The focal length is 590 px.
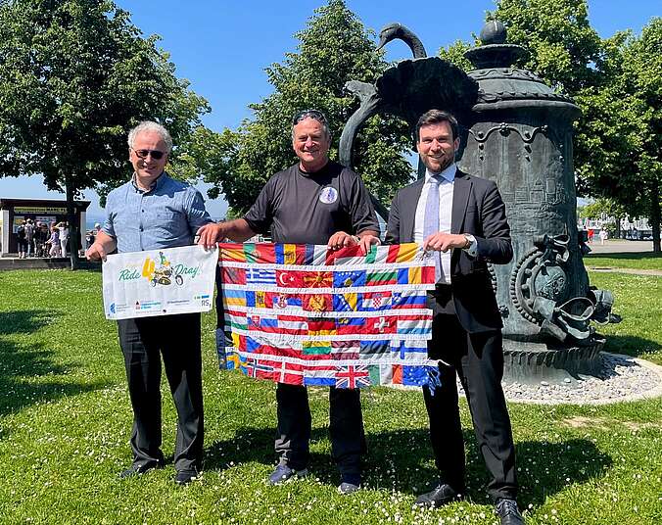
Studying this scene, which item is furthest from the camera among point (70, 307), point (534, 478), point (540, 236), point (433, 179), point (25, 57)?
point (25, 57)

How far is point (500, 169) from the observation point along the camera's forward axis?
274 inches

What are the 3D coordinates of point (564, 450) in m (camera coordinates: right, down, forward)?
(1.91, 1.54, 4.86)

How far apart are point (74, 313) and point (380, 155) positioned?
20423 mm

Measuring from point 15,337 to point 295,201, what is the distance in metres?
8.64

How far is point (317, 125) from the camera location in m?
3.86

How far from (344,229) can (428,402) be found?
4.14 feet

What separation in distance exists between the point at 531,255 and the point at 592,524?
3.77 meters

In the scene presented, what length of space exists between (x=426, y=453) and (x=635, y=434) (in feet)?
6.47

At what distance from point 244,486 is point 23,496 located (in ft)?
5.12

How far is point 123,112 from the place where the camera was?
2445 cm

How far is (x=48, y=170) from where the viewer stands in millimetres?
24484

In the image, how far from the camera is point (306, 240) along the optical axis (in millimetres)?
3965

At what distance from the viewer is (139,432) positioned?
4488 millimetres

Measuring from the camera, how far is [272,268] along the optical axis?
13.4 ft

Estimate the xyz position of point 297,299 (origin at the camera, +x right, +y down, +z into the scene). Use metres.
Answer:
(-0.23, 0.25, 4.06)

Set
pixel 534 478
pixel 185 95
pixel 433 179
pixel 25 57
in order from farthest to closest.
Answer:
1. pixel 185 95
2. pixel 25 57
3. pixel 534 478
4. pixel 433 179

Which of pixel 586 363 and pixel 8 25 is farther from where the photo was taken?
pixel 8 25

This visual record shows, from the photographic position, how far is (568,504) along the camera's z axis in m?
3.89

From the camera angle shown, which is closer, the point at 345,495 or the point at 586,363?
the point at 345,495

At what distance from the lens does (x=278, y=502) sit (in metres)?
3.98

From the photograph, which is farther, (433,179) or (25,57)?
(25,57)

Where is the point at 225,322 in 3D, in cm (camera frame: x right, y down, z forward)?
(-77, 44, 432)
